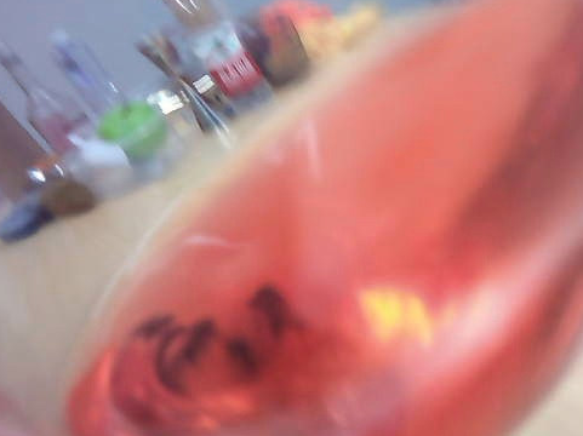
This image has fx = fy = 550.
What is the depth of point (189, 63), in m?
0.82
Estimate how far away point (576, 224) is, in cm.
30.5
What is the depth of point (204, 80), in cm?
82.4
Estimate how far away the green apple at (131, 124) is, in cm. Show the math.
True span ≈ 8.9 cm
Endpoints: (110, 110), (161, 146)
Span in the image = √((161 − 110)² + (146 − 110)²) = 62 px
Depth = focal length × true span / span in the image = 550 × 8.9 / 62 = 79.0 cm
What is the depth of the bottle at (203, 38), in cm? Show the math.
True span ≈ 9.6 cm
Endpoints: (178, 53), (233, 22)
Span in the image = √((233 − 178)² + (53 − 22)²) = 63 px
Depth = focal length × true span / span in the image = 550 × 9.6 / 63 = 83.8 cm
